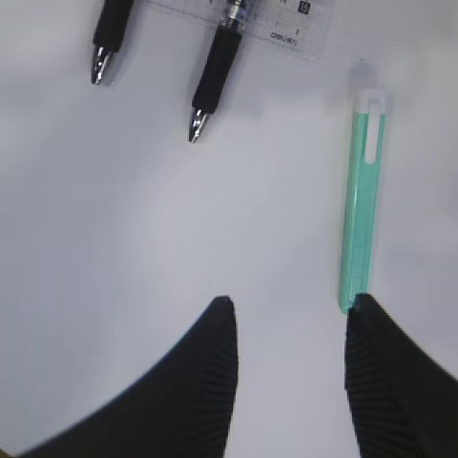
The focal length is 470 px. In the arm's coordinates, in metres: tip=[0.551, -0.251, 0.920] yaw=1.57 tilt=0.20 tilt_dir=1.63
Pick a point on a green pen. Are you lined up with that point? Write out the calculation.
Green pen: pixel (370, 110)
Going straight down, the gripper lands at: (234, 160)
Error right in the picture ≈ 0.068 m
Error up in the picture ≈ 0.025 m
Picture right, in the arm's axes = (cos(yaw), sin(yaw)) = (cos(1.57), sin(1.57)) = (0.001, 1.000)
Picture up, in the arm's axes = (-sin(yaw), cos(yaw)) = (-1.000, 0.001)
Move = error right × picture right + error up × picture up = 0.068 × (0.001, 1.000) + 0.025 × (-1.000, 0.001) = (-0.025, 0.068) m
Target = tip + move = (0.551, -0.251) + (-0.025, 0.068) = (0.526, -0.183) m
Distance to move = √((-0.025)² + 0.068²) = 0.072 m
Lined up (within 0.02 m)? 0.072 ≥ 0.02, so no
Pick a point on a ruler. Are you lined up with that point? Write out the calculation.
Ruler: pixel (291, 24)
Going straight down, the gripper lands at: (234, 160)
Error right in the picture ≈ 0.031 m
Error up in the picture ≈ 0.063 m
Picture right, in the arm's axes = (cos(yaw), sin(yaw)) = (cos(1.57), sin(1.57)) = (0.001, 1.000)
Picture up, in the arm's axes = (-sin(yaw), cos(yaw)) = (-1.000, 0.001)
Move = error right × picture right + error up × picture up = 0.031 × (0.001, 1.000) + 0.063 × (-1.000, 0.001) = (-0.063, 0.031) m
Target = tip + move = (0.551, -0.251) + (-0.063, 0.031) = (0.488, -0.220) m
Distance to move = √((-0.063)² + 0.031²) = 0.070 m
Lined up (within 0.02 m)? 0.070 ≥ 0.02, so no
